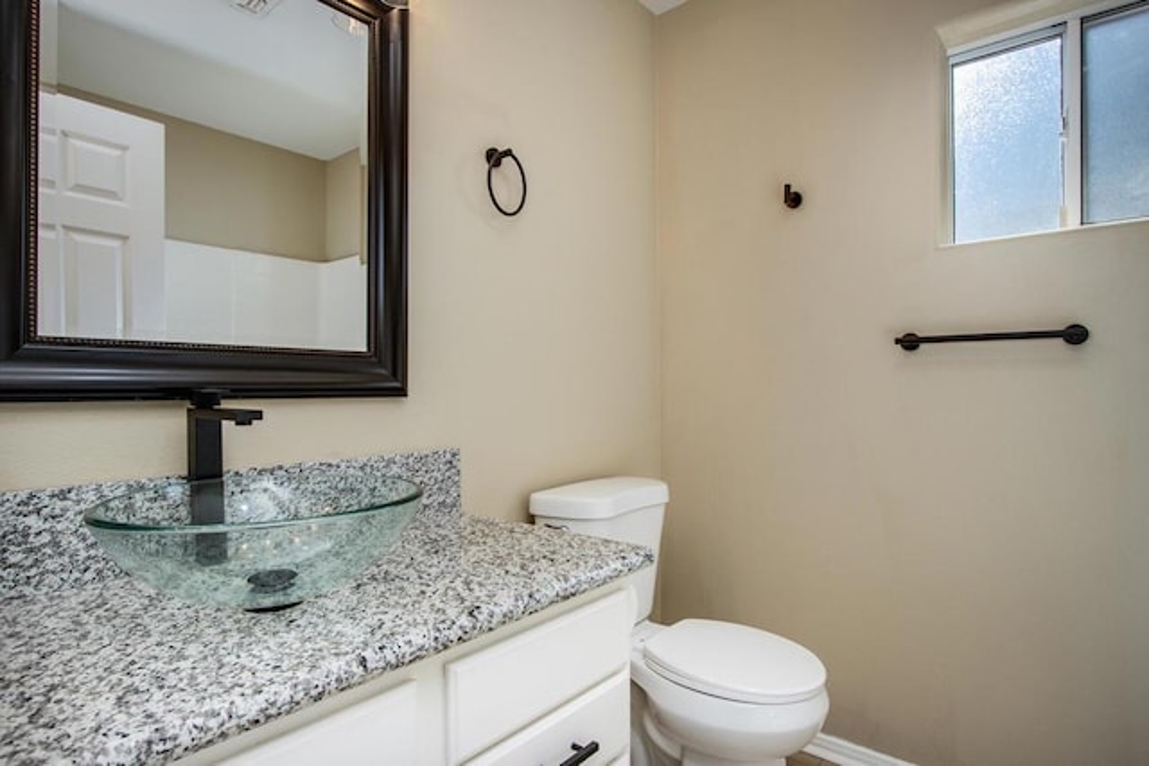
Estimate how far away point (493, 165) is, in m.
1.625
